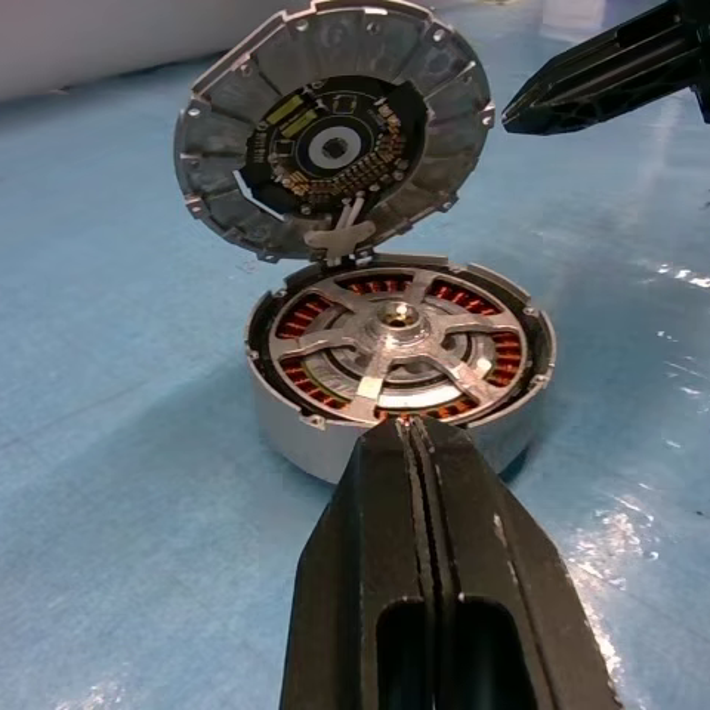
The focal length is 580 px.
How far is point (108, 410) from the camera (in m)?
0.19
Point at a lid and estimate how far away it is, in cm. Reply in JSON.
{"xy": [335, 132], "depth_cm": 15.6}
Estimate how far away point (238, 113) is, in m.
0.14
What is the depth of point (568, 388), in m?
0.21
